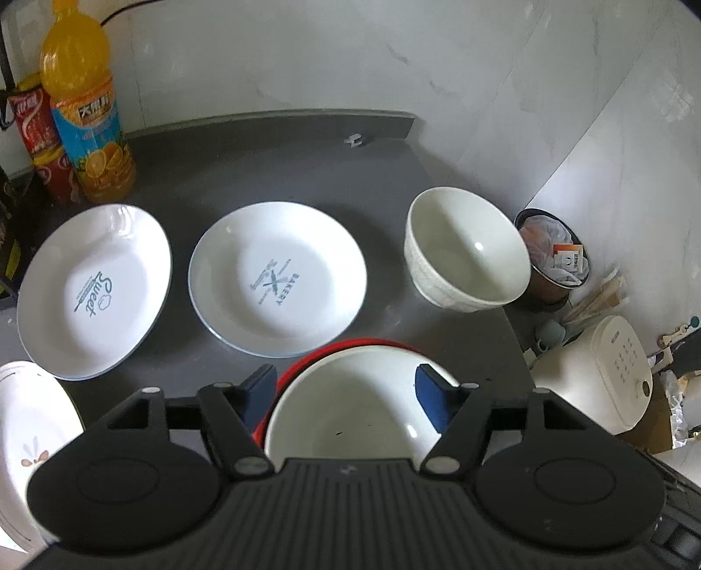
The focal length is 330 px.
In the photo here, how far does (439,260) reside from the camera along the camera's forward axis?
389 mm

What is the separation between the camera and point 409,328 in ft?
1.104

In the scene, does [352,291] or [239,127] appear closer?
[352,291]

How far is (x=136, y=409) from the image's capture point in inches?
3.05

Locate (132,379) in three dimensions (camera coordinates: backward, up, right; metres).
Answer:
(-0.248, -0.082, -0.200)

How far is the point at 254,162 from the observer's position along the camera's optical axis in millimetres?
406

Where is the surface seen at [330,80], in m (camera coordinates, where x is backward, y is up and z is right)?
(-0.381, 0.291, -0.024)

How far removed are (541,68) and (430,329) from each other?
1.735 feet

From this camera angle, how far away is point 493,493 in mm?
48

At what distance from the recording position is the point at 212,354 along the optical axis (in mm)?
279

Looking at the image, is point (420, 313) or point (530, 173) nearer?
point (420, 313)

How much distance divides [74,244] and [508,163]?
837mm

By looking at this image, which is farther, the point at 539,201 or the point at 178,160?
the point at 539,201

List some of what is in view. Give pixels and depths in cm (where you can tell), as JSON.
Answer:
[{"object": "grey counter", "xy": [272, 176], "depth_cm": 40.0}, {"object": "lined bin", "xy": [552, 254], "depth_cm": 61.9}, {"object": "white appliance", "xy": [600, 377], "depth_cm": 37.4}, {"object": "deep white bowl", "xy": [465, 254], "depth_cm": 39.2}, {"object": "orange juice bottle", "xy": [88, 114]}, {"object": "flower-patterned plate", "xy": [31, 439]}]

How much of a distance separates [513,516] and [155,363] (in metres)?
0.304

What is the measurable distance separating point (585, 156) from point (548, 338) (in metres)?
0.490

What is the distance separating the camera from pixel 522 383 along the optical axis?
1.088ft

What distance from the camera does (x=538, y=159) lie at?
67.8 cm
